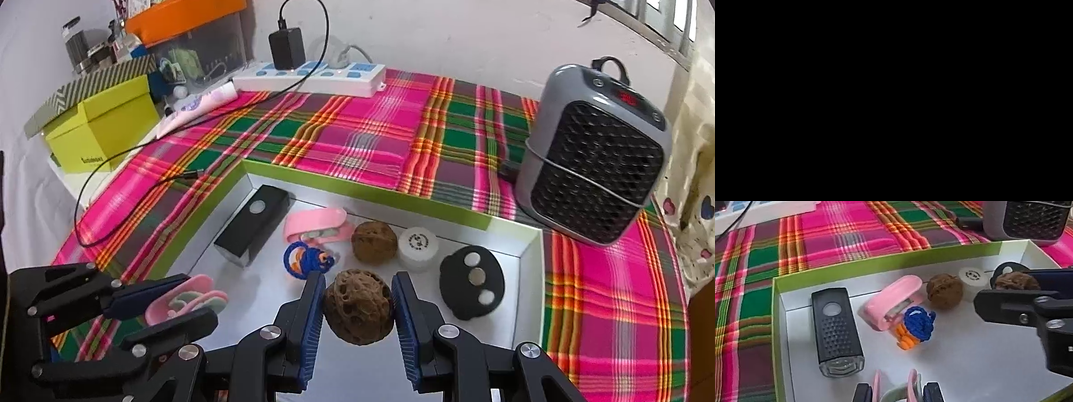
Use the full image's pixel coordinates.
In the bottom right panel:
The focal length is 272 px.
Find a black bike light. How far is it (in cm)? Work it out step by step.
Location: (835, 330)
Endpoints: (815, 337), (856, 327)
Span in pixels = sqrt((856 - 815)^2 + (337 - 327)^2) = 42 px
Real span: about 2.7 cm
Distance from the camera = focal length * real span / span in pixels = 272 * 2.7 / 42 = 17.5 cm
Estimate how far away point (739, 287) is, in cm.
22.7
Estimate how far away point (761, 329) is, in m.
0.19
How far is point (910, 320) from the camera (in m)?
0.18
